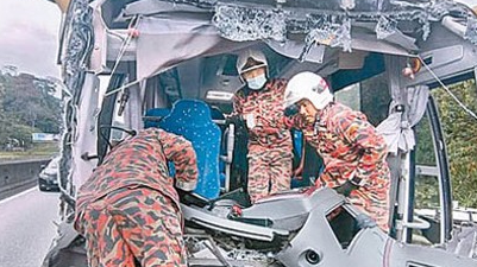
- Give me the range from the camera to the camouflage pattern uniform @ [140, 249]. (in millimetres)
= 3571
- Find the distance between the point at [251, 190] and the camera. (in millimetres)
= 5099
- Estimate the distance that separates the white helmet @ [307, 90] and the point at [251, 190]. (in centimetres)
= 85.8
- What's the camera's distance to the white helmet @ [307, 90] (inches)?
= 182.1
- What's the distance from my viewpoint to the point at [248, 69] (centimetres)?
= 473.4
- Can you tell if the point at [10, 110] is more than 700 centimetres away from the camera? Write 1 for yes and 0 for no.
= 0
